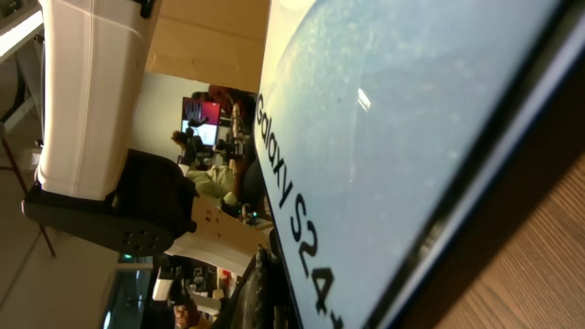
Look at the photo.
distance between point column 144, row 116 and point column 239, row 44 (cm): 299.6
point column 239, row 44 vs point column 80, row 276 farther: point column 80, row 276
point column 504, row 262 observed depth (cm): 29.3
estimated depth of point column 48, row 140 (cm): 21.8
